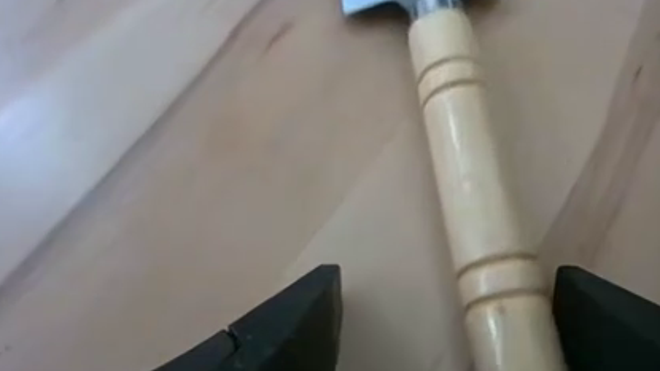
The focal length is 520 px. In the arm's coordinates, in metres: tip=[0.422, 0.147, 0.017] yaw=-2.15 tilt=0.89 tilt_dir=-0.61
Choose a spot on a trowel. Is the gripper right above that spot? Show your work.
Trowel: pixel (463, 177)
Spot straight below the gripper: (449, 292)
Gap right in the picture: about 0.004 m
Gap up in the picture: about 0.024 m
Picture right, in the arm's axes = (cos(yaw), sin(yaw)) = (cos(-2.15), sin(-2.15)) = (-0.547, -0.837)
Picture up, in the arm's axes = (-sin(yaw), cos(yaw)) = (0.837, -0.547)
Move = gap right * picture right + gap up * picture up = 0.004 * (-0.547, -0.837) + 0.024 * (0.837, -0.547) = (0.018, -0.016) m
Goal = tip + move = (0.422, 0.147) + (0.018, -0.016) = (0.440, 0.131) m
Length of the move = sqrt(0.018^2 + (-0.016)^2) = 0.024 m
Lined up (within 0.02 m)? 0.024 >= 0.02, so no
